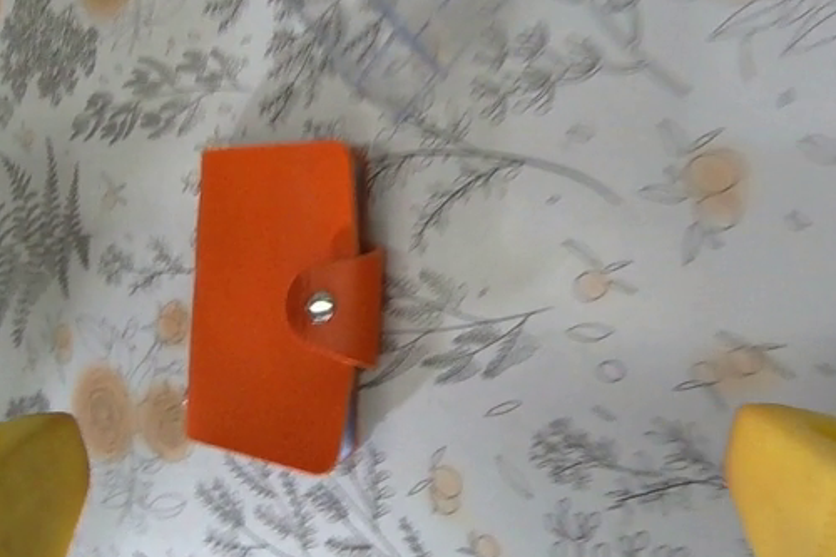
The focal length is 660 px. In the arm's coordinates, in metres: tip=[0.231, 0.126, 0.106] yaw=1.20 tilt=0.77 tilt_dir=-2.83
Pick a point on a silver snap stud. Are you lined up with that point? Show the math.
Silver snap stud: at (321, 303)
Spot straight below the gripper: (592, 365)
Gap right in the picture ~ -0.074 m
Gap up in the picture ~ 0.017 m
Picture right, in the arm's axes = (cos(yaw), sin(yaw)) = (cos(1.20), sin(1.20)) = (0.362, 0.932)
Picture up, in the arm's axes = (-sin(yaw), cos(yaw)) = (-0.932, 0.362)
Move = gap right * picture right + gap up * picture up = -0.074 * (0.362, 0.932) + 0.017 * (-0.932, 0.362) = (-0.043, -0.063) m
New position = tip + move = (0.231, 0.126) + (-0.043, -0.063) = (0.188, 0.063) m
Length of the move = sqrt((-0.043)**2 + (-0.063)**2) = 0.076 m
Lined up (within 0.02 m)? 0.076 >= 0.02, so no
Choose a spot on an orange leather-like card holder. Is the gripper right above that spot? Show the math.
Orange leather-like card holder: at (288, 281)
Spot straight below the gripper: (592, 365)
Gap right in the picture ~ -0.092 m
Gap up in the picture ~ 0.023 m
Picture right, in the arm's axes = (cos(yaw), sin(yaw)) = (cos(1.20), sin(1.20)) = (0.362, 0.932)
Picture up, in the arm's axes = (-sin(yaw), cos(yaw)) = (-0.932, 0.362)
Move = gap right * picture right + gap up * picture up = -0.092 * (0.362, 0.932) + 0.023 * (-0.932, 0.362) = (-0.055, -0.077) m
New position = tip + move = (0.231, 0.126) + (-0.055, -0.077) = (0.176, 0.049) m
Length of the move = sqrt((-0.055)**2 + (-0.077)**2) = 0.095 m
Lined up (within 0.02 m)? 0.095 >= 0.02, so no
